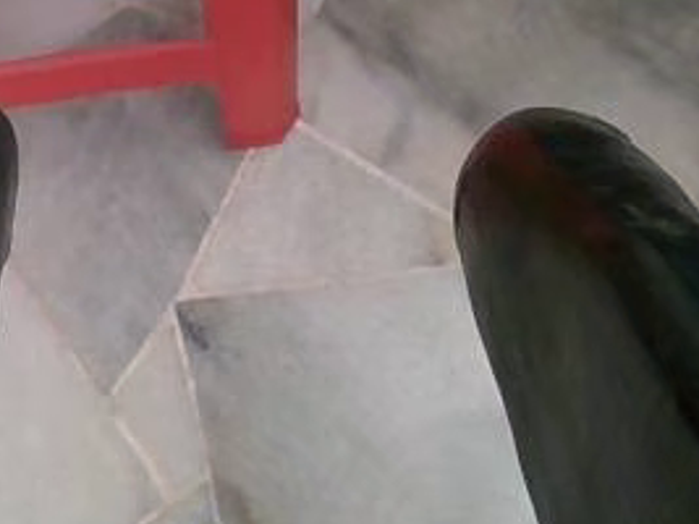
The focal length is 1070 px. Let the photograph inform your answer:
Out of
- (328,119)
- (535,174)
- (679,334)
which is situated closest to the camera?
(679,334)

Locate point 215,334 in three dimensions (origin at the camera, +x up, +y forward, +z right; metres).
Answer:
(-0.049, 0.743, -0.092)

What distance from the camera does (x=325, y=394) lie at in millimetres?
741

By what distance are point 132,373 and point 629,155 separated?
65.9cm

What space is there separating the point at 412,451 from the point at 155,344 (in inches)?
7.16

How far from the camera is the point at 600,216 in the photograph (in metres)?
0.09

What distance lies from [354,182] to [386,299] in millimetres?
91

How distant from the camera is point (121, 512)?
694mm

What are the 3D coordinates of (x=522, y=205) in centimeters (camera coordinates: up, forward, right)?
(0.5, 9.7, 1.5)

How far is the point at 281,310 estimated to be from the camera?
2.479 ft

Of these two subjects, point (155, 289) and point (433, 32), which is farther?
point (433, 32)

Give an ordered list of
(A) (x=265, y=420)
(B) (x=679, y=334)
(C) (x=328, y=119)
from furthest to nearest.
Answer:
(C) (x=328, y=119) → (A) (x=265, y=420) → (B) (x=679, y=334)

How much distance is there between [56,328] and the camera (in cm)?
72.5

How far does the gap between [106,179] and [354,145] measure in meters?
0.19

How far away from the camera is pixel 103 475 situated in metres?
0.70

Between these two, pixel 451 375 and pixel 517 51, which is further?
pixel 517 51

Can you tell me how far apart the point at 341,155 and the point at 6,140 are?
0.71 metres

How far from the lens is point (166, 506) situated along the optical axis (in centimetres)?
70.0

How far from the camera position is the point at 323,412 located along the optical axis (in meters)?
0.74

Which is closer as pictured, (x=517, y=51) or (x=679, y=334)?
(x=679, y=334)

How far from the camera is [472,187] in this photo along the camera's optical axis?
0.354 ft

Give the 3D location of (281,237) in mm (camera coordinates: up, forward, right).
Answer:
(18, 775, -49)

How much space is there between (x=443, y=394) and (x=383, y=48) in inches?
10.58
